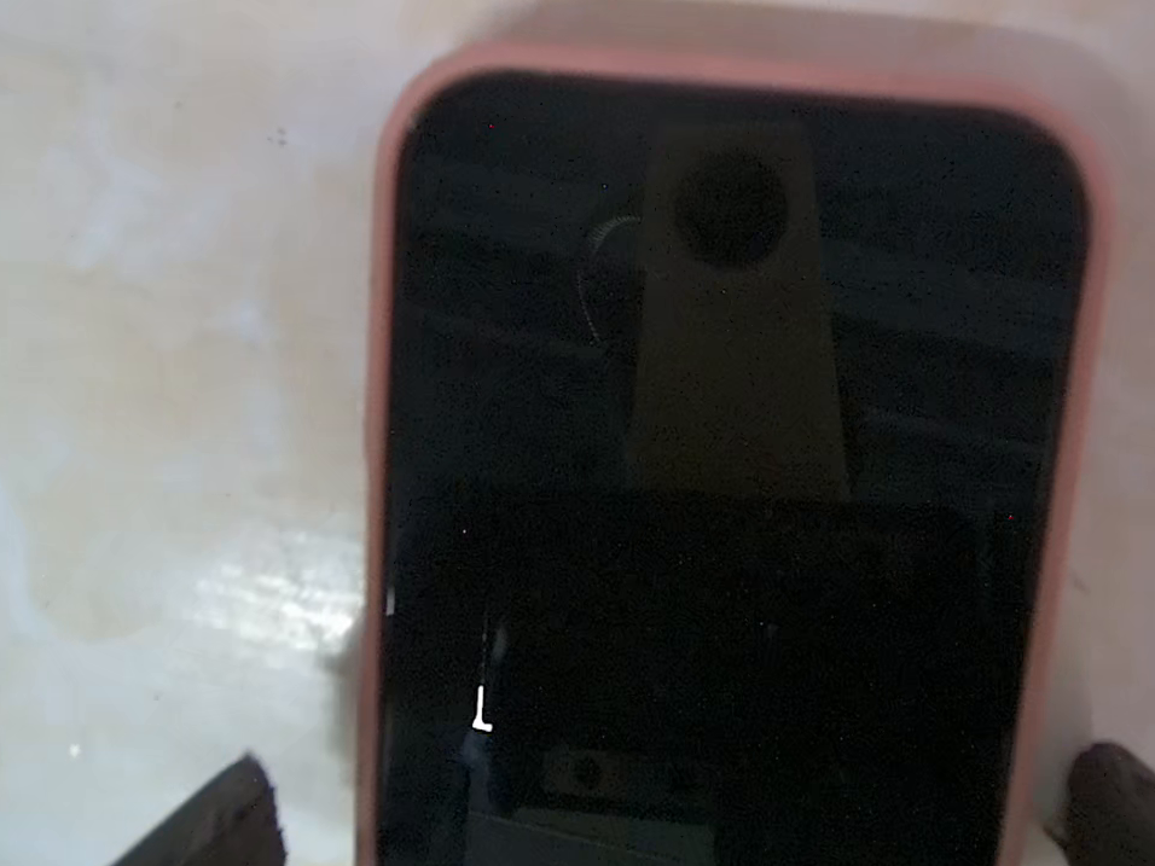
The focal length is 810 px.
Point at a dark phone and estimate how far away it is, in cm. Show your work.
Position in the image: (732, 303)
Endpoints: (380, 572), (1038, 595)
Size in pixels = √((1038 - 380)² + (595 - 572)²) = 658 px
Real size ≈ 7.2 cm
Depth = focal length × real size / size in pixels = 810 × 7.2 / 658 = 8.9 cm
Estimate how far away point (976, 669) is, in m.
0.086
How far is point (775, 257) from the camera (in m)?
0.083
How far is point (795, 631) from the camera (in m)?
0.088
